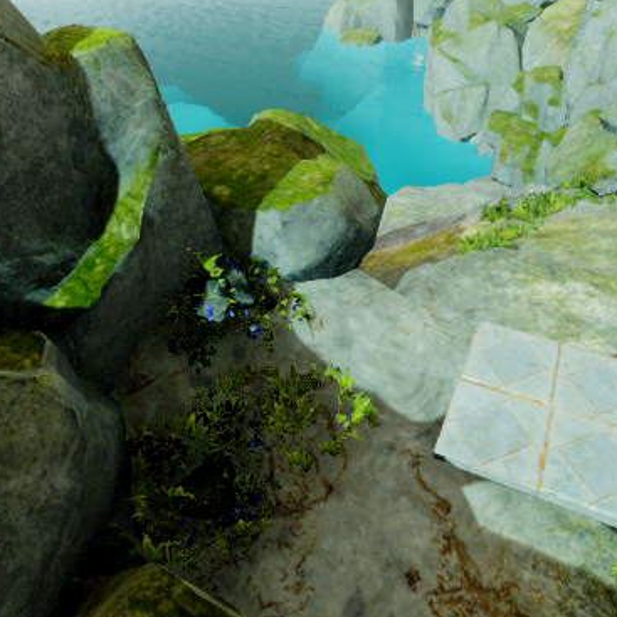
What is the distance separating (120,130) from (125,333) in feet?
7.31

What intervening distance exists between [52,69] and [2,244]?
1743 millimetres

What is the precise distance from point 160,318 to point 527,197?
29.4 feet

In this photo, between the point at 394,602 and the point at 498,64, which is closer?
the point at 394,602

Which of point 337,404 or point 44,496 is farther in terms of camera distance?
point 337,404

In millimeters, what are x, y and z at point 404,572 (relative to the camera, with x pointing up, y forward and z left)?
(-2530, 5685, -973)

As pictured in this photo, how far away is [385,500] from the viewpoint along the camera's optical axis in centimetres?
621

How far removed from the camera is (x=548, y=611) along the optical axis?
5321 millimetres

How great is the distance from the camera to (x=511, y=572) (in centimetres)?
558

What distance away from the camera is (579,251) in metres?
9.40

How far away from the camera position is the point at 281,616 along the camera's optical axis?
5515 millimetres

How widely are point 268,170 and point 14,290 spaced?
12.6ft

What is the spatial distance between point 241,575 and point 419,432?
2.46 m

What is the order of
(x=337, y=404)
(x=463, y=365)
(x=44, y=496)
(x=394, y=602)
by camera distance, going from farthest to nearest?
1. (x=463, y=365)
2. (x=337, y=404)
3. (x=394, y=602)
4. (x=44, y=496)

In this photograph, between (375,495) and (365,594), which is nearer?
(365,594)

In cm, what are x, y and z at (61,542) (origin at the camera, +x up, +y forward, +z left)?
(-153, 411, 165)

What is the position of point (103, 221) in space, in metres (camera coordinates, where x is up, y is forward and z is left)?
(0.99, 6.00, 2.21)

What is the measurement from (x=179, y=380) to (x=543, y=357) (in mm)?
4732

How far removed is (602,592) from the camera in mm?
5379

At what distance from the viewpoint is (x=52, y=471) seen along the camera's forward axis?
4.09m

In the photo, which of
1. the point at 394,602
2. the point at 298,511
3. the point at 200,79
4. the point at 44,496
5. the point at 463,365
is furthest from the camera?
the point at 200,79

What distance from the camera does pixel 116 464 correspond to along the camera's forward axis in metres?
5.46

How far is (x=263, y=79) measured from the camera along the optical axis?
2576 inches
